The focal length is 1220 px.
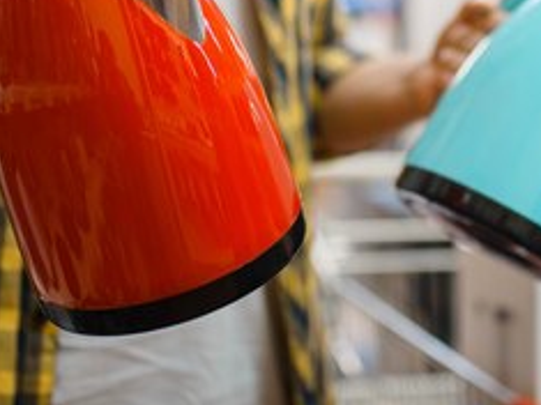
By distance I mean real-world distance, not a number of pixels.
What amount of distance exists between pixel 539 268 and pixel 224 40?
0.34m

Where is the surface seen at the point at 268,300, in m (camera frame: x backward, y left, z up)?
(-1.14, 0.00, -0.09)

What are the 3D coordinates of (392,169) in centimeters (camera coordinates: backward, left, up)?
(-208, -21, 6)

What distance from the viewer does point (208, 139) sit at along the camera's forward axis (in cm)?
77

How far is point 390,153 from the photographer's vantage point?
9.17 feet

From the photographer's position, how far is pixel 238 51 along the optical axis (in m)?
0.80

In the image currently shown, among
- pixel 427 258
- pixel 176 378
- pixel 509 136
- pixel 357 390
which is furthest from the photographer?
pixel 427 258

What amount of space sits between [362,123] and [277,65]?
0.18m

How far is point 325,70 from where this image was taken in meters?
1.34

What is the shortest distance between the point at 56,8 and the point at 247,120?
14 cm

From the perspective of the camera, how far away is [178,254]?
2.50 ft

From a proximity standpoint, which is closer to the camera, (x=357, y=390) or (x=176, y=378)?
(x=176, y=378)

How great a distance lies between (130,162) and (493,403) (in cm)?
87

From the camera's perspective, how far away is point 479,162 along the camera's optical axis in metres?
0.92

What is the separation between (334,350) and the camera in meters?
1.92

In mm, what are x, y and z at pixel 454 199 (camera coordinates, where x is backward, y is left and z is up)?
(-923, -140, 2)

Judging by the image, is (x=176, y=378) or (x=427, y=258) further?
(x=427, y=258)

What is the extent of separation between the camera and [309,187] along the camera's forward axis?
4.15 feet

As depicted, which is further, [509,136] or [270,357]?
[270,357]

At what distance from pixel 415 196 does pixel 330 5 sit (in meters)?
0.45

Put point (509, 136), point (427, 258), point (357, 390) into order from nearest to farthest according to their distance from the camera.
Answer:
1. point (509, 136)
2. point (357, 390)
3. point (427, 258)

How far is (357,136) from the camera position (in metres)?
1.30

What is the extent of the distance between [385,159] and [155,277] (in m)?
1.55
